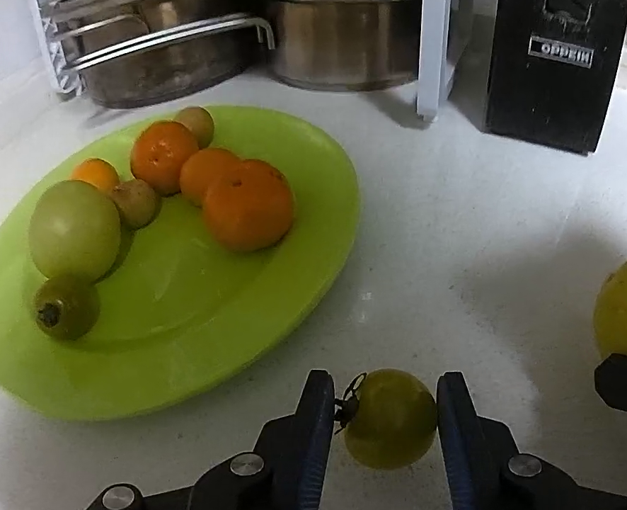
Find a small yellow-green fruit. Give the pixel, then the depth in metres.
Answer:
(390, 420), 0.110 metres

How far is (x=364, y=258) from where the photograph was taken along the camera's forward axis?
0.201m

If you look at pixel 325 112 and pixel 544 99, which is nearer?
pixel 544 99

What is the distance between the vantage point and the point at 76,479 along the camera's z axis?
136 mm

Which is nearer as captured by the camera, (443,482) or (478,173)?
(443,482)

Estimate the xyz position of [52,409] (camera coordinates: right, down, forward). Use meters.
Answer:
(-0.102, 0.056, 0.137)

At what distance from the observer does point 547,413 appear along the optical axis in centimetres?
13.7

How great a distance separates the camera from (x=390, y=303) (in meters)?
0.182

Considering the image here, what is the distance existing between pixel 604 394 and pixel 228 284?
155 mm

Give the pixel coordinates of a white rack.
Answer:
(440, 6)

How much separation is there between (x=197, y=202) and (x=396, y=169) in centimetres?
11.5

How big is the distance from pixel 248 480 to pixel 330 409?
0.127 feet

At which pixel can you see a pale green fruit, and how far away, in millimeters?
(73, 232), 176 millimeters

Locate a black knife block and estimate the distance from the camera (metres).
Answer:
[560,27], 0.209 metres

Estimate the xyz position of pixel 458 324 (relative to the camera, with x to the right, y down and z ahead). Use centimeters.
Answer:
(5.9, 2.8, 17.1)

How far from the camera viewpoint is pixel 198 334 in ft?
0.541

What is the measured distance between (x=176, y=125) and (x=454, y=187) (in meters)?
0.162

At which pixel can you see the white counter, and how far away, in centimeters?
(461, 253), 19.8 centimeters

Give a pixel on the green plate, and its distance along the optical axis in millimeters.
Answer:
(221,353), 153 millimeters

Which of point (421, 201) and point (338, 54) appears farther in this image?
point (338, 54)

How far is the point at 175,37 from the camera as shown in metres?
0.287

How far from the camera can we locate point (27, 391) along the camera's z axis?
0.144 m

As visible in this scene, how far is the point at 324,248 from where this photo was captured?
184 millimetres
